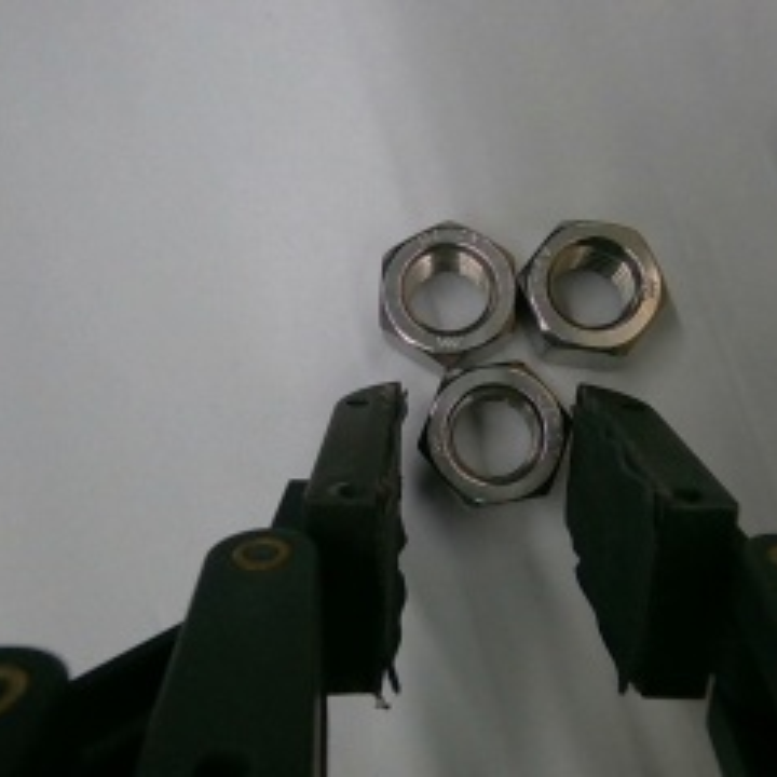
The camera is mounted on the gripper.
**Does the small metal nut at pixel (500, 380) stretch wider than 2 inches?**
no

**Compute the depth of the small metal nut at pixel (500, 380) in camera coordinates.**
Its depth is about 4.4 inches.

